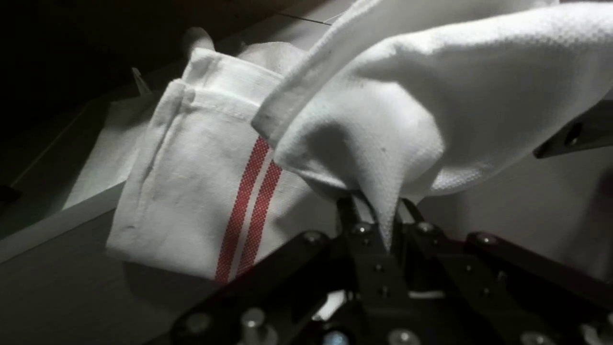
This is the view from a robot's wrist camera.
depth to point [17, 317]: 23.1 cm.
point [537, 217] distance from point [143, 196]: 34.2 cm.
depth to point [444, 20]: 13.6 cm.
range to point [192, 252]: 21.8 cm.
